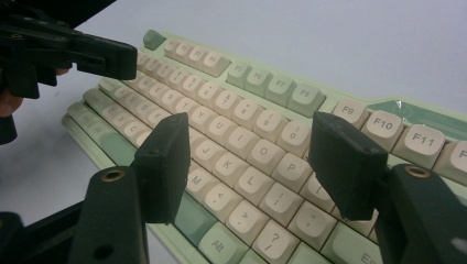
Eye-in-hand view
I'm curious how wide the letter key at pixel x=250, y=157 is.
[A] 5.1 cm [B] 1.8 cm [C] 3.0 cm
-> B
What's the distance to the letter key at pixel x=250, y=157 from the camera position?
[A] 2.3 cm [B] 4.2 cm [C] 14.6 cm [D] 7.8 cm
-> C
